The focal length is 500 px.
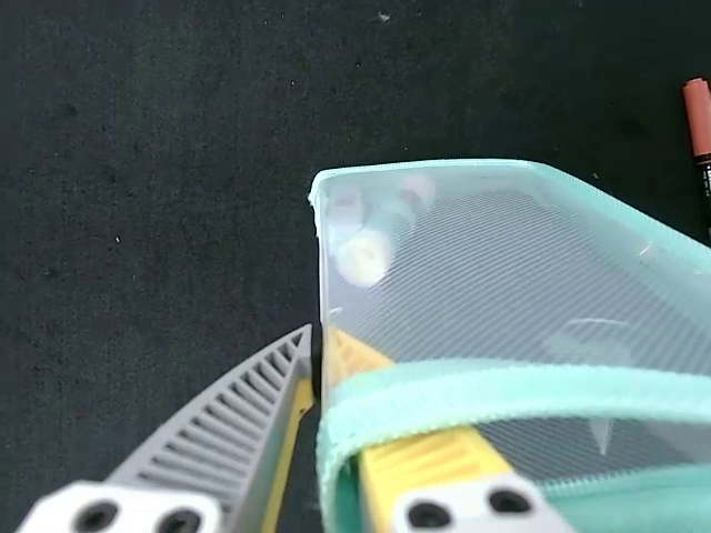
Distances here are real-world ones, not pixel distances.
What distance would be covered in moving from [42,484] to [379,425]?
0.270 m

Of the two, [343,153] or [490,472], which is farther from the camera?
[343,153]

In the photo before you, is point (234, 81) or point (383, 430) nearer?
point (383, 430)

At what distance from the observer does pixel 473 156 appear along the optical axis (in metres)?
0.278

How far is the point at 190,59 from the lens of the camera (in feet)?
0.904

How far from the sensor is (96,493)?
7.2cm

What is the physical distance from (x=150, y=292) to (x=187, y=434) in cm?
20.0

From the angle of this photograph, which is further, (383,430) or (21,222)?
(21,222)

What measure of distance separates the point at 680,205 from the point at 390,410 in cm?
26.6

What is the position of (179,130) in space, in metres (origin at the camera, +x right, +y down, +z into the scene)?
(-0.089, -0.070, 0.276)

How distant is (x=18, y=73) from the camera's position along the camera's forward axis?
275 mm

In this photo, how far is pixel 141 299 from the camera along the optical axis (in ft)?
0.908

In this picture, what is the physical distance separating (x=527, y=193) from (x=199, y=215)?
0.172m

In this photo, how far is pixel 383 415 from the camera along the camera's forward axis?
90 millimetres

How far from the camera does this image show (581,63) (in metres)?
0.276

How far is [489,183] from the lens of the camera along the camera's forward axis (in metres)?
0.260

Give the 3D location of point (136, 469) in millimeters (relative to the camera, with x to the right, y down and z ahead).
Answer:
(-34, 34, 83)

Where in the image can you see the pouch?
(500, 289)
